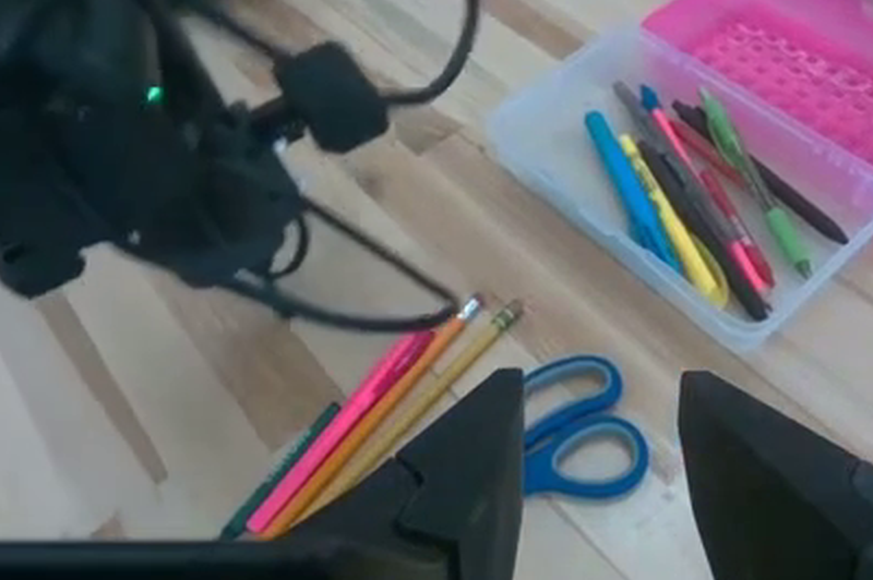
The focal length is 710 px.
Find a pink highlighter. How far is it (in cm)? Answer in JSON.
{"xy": [400, 356], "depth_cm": 37.7}
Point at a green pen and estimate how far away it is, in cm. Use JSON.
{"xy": [721, 127], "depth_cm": 43.2}
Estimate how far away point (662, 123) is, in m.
0.458
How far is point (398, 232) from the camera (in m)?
0.436
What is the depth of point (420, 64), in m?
0.527
